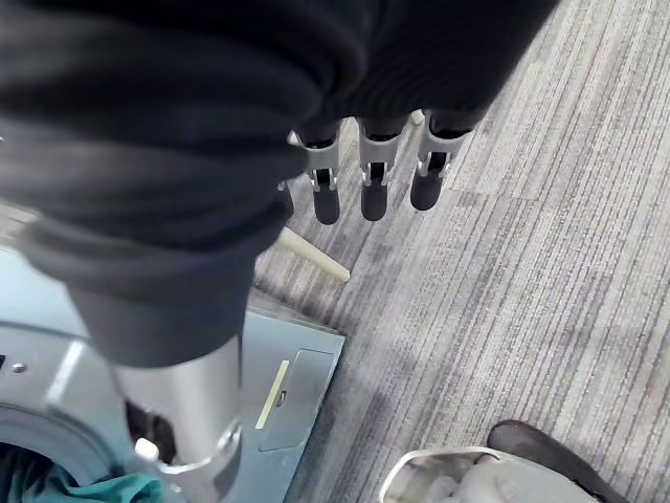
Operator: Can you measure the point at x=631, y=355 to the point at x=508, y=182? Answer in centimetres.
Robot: 27.6 cm
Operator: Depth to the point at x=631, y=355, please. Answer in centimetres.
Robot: 38.7 cm
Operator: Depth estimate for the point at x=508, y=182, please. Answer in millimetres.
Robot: 512 mm
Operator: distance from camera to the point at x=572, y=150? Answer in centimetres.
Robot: 48.0 cm
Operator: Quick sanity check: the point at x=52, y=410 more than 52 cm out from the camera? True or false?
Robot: false
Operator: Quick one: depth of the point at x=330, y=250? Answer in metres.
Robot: 0.647 m
